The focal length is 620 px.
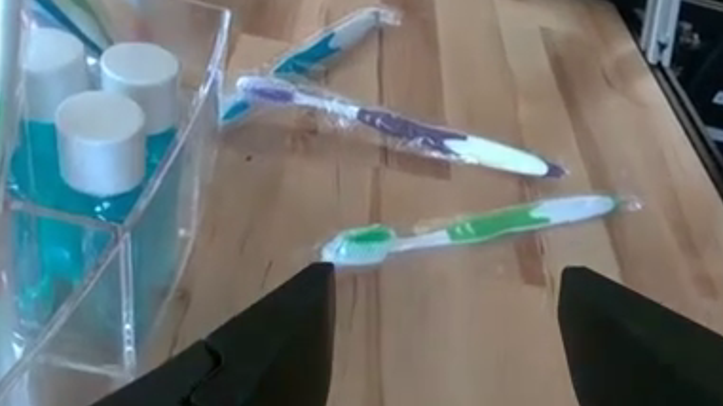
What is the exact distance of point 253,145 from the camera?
32.2 centimetres

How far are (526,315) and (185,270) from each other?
152 mm

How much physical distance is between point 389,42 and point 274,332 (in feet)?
1.228

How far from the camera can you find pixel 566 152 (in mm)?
380

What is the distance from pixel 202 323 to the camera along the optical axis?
242 millimetres

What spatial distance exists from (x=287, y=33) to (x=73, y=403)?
27.1cm

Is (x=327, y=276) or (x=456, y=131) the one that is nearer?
(x=327, y=276)

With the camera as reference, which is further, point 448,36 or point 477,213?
point 448,36

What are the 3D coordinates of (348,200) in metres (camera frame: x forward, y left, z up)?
(0.308, 0.006, 0.001)

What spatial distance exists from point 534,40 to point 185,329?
364mm

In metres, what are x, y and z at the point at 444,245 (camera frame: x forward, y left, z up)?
(0.298, -0.041, -0.021)

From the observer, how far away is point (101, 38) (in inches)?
7.98

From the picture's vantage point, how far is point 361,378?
24.0 centimetres

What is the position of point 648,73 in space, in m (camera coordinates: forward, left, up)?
(0.485, -0.233, 0.106)

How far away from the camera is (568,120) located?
40.7cm

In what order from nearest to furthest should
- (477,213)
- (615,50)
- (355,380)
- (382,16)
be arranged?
1. (355,380)
2. (477,213)
3. (382,16)
4. (615,50)

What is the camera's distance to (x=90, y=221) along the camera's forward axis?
167 millimetres

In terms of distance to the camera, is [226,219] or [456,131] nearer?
[226,219]

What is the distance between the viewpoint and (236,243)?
10.76 inches

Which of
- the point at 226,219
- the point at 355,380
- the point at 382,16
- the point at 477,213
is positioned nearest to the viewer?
the point at 355,380

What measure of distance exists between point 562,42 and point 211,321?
0.376m

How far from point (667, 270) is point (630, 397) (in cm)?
27.5

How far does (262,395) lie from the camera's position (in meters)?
0.067
